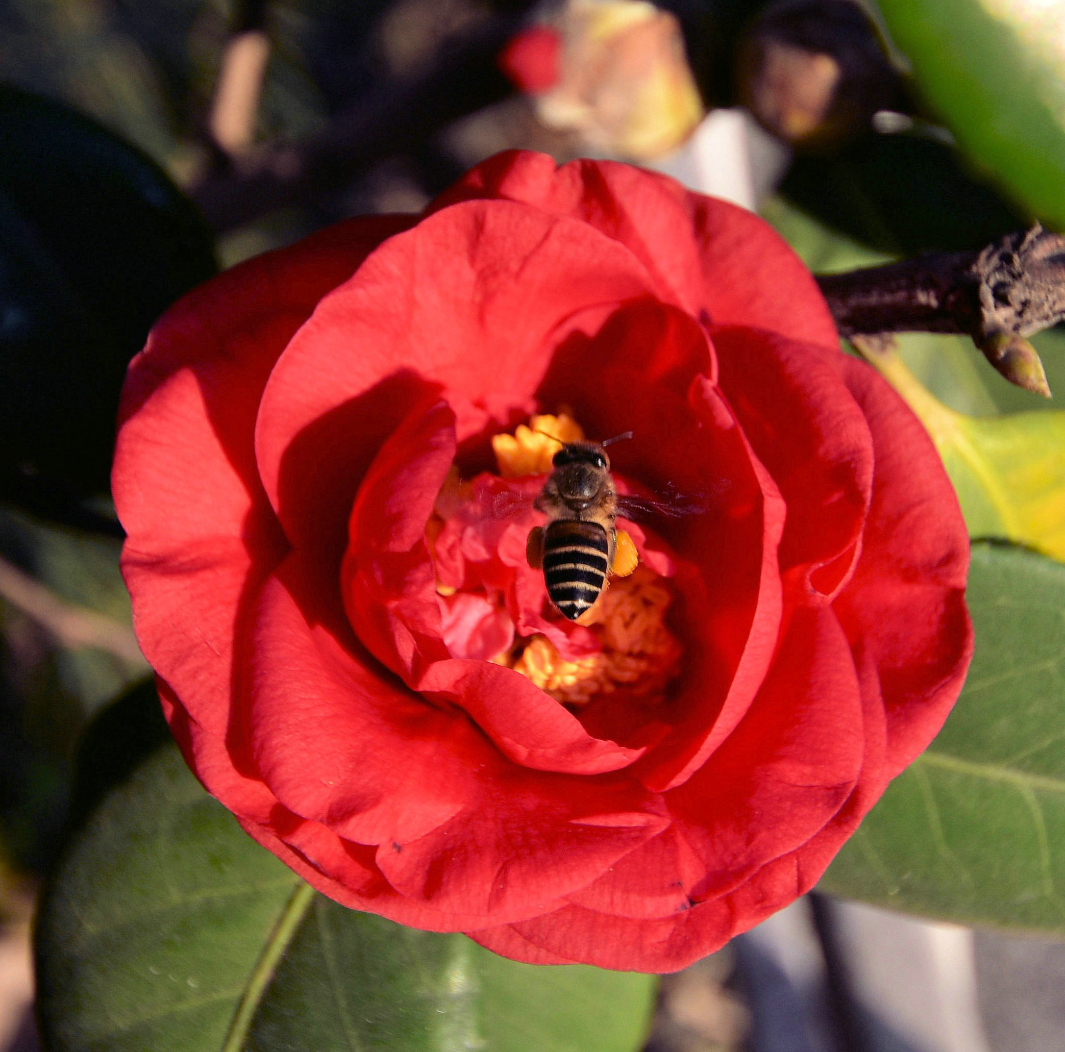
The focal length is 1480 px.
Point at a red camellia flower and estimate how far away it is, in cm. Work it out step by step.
Position in the image: (440, 614)
Endpoints: (133, 377), (925, 741)
Span in the image = √((925 − 133)² + (741 − 377)²) = 872 px
Real span ≈ 6.2 cm
Depth = focal length × real span ÷ span in the image = 1480 × 6.2 ÷ 872 = 10.5 cm
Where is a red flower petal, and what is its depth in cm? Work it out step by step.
Position in the image: (214, 434)
Endpoints: (159, 673), (265, 255)
Span in the image = √((265 − 159)² + (673 − 255)²) = 431 px
Real span ≈ 3.0 cm
Depth = focal length × real span ÷ span in the image = 1480 × 3.0 ÷ 431 = 10.3 cm
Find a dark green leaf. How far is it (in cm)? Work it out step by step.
Position in the image: (900, 195)
Endpoints: (789, 174), (1023, 221)
Span in the image = √((1023 − 789)² + (221 − 174)²) = 239 px
Real span ≈ 2.5 cm
Depth = focal length × real span ÷ span in the image = 1480 × 2.5 ÷ 239 = 15.5 cm
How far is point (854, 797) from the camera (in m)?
0.102
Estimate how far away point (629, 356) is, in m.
0.112
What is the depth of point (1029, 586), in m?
0.123
